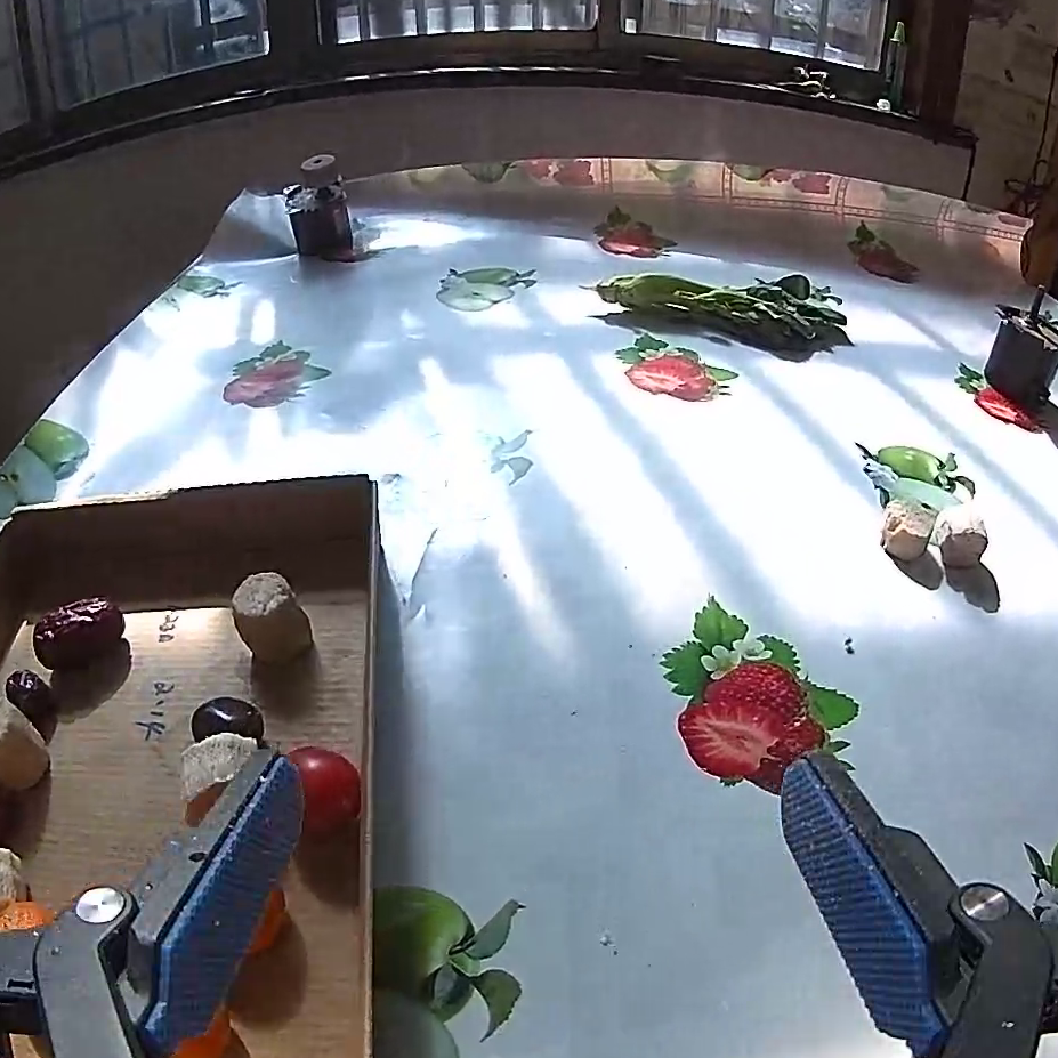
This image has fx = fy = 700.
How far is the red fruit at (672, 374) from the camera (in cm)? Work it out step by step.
Actual span ≈ 5.5 cm
Endpoints: (631, 365), (715, 384)
Span in pixels = √((715 - 631)² + (384 - 365)²) = 86 px
Distance from the camera = focal length · actual span / span in pixels = 700 · 5.5 / 86 = 44.8 cm
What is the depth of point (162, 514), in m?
0.29
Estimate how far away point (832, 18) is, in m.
1.01
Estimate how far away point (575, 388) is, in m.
0.42
